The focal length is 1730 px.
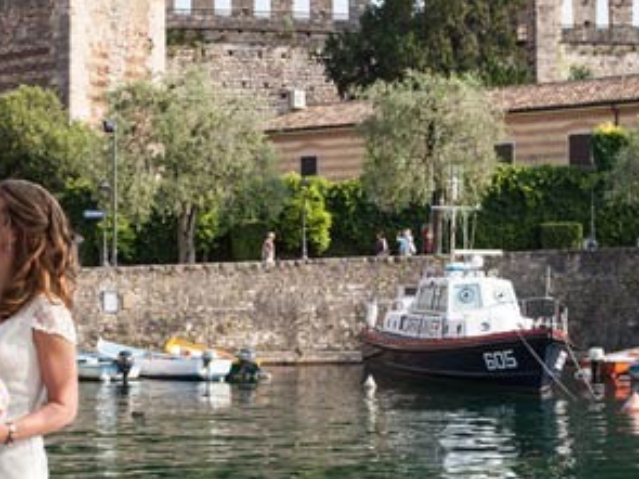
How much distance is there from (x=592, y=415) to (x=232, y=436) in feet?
23.5

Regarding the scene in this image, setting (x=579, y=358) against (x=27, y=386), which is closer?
(x=27, y=386)

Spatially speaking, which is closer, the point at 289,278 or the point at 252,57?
the point at 289,278

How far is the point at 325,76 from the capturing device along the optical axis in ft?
225

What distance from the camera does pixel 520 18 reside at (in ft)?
218

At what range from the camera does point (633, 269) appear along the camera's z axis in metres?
42.9

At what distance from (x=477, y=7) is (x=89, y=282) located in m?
23.8

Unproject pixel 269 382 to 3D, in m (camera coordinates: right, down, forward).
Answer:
(-1.10, 3.15, 38.11)

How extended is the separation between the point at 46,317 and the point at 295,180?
46341 mm

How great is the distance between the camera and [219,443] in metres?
24.0

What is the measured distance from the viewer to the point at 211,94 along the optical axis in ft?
166

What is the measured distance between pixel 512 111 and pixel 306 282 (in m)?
11.8

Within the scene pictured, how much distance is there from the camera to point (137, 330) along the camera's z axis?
45.0 metres

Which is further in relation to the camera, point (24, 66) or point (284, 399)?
point (24, 66)

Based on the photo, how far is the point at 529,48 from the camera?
66.1m

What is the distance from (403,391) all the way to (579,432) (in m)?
9.18

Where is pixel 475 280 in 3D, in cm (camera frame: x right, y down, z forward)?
(335, 88, 3717)

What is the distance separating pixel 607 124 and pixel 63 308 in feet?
155

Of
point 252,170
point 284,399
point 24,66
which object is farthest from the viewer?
point 24,66

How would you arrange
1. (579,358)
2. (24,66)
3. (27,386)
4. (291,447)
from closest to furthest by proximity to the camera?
(27,386), (291,447), (579,358), (24,66)

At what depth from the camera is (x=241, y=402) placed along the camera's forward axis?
1272 inches

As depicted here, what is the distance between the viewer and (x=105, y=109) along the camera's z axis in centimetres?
5992

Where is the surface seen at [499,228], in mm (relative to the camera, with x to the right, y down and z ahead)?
(5216, -314, 50243)
